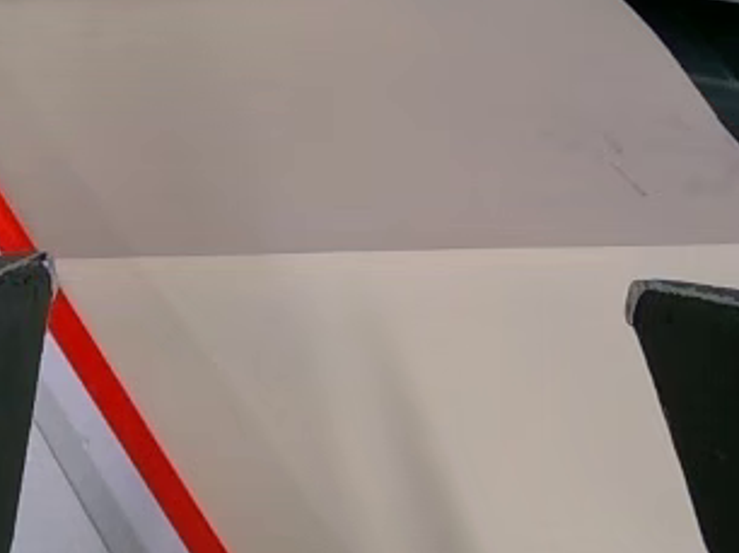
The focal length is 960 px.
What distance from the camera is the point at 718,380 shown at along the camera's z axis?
3.53 inches

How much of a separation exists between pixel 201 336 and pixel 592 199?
0.20 metres

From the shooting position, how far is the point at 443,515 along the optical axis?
250 mm

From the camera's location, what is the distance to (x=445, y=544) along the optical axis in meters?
0.24

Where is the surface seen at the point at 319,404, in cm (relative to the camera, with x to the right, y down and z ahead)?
(-1.4, 3.5, 26.3)

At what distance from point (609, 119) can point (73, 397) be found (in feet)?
1.05

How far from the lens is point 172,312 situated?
26.9 cm

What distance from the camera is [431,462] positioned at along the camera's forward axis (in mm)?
261

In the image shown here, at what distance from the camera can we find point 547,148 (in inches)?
16.39

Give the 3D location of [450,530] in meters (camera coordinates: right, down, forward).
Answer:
(0.020, 0.064, 0.247)

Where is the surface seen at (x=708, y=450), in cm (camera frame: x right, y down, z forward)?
(3.1, 1.6, 9.2)

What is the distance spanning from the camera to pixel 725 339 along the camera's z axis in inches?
3.47

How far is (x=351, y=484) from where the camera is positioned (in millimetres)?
248

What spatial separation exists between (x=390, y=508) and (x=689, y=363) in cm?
16.2

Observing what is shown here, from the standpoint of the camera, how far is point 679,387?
97 mm
